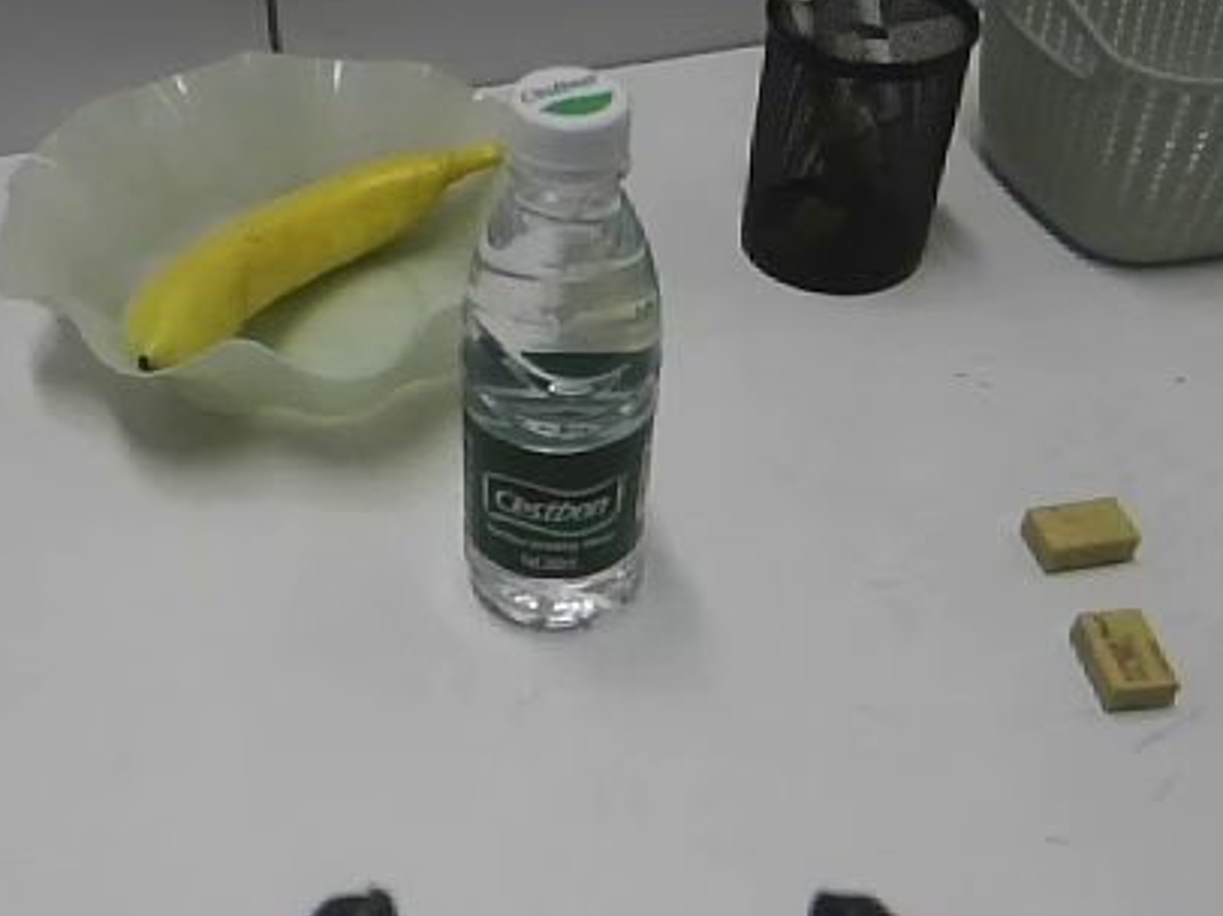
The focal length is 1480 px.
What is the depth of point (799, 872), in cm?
41.3
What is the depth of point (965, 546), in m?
0.50
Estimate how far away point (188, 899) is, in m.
0.40
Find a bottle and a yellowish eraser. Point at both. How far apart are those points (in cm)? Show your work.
Bottle: at (558, 311), depth: about 39.1 cm
Yellowish eraser: at (1116, 643), depth: about 46.0 cm
Gap in the image plane: about 19.4 cm
Depth gap = 46.0 - 39.1 = 6.9 cm
Total distance = sqrt(gap in the image plane^2 + depth gap^2) = sqrt(19.4^2 + 6.9^2) = 20.6 cm
